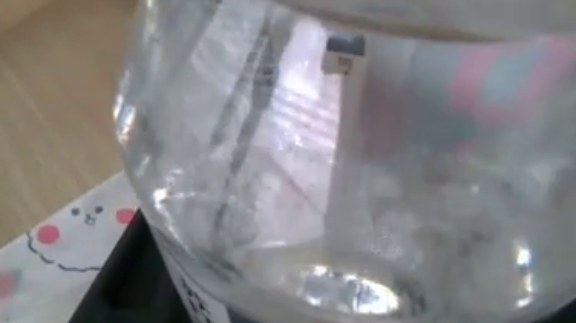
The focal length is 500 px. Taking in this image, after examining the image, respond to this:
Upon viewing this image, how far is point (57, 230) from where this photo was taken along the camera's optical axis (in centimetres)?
28.8

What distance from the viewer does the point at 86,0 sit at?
2.000 ft

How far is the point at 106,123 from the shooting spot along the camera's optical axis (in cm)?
46.1

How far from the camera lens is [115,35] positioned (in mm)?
550

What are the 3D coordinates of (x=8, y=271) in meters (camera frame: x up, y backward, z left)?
(-0.062, -0.275, 0.157)

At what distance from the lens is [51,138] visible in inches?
18.27

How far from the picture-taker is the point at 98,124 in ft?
1.51

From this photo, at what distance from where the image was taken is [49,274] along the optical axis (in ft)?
0.93

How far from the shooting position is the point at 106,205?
0.986 ft

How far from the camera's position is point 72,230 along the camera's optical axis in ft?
0.95

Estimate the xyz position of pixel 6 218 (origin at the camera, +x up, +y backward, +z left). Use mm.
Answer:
(-48, -413, 236)
